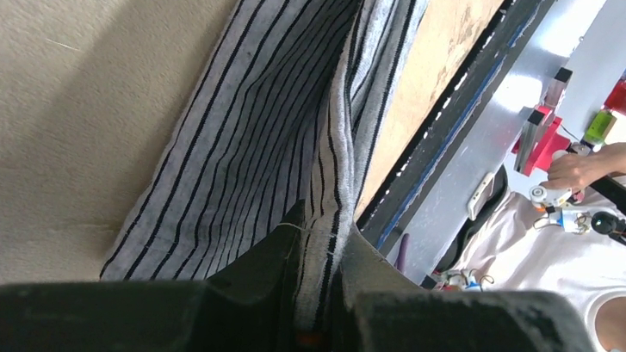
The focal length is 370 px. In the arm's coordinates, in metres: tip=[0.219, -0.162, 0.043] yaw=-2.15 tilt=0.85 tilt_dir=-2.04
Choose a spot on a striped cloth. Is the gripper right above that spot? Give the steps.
Striped cloth: at (271, 145)
Spot straight below the gripper: (292, 185)
Error right in the picture ≈ -0.002 m
Error up in the picture ≈ 0.019 m
Picture right, in the arm's axes = (cos(yaw), sin(yaw)) = (cos(-2.15), sin(-2.15)) = (-0.547, -0.837)
Picture up, in the arm's axes = (-sin(yaw), cos(yaw)) = (0.837, -0.547)
Move = error right × picture right + error up × picture up = -0.002 × (-0.547, -0.837) + 0.019 × (0.837, -0.547) = (0.017, -0.009) m
Target = tip + move = (0.219, -0.162) + (0.017, -0.009) = (0.236, -0.171) m
Length of the move = √(0.017² + (-0.009)²) = 0.019 m
Lined up (within 0.02 m)? 0.019 < 0.02, so yes
